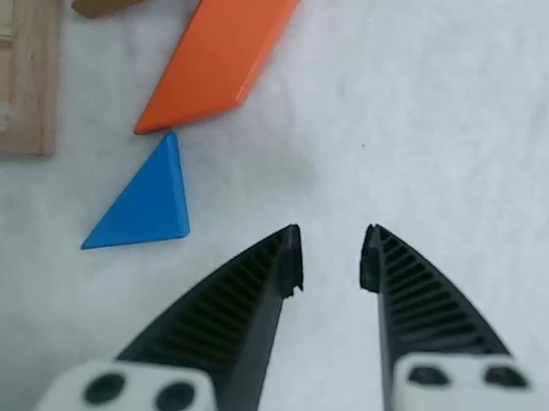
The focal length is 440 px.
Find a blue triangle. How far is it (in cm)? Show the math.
Pixel: (148, 206)
Edges: (124, 188), (187, 236)
Size in pixels = sqrt((187 - 124)^2 + (236 - 188)^2) = 79 px
Physical size: about 2.6 cm
Distance = focal length * physical size / size in pixels = 440 * 2.6 / 79 = 14.5 cm
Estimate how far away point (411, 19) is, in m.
0.153
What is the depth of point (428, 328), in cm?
8.9
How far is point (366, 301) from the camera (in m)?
0.164
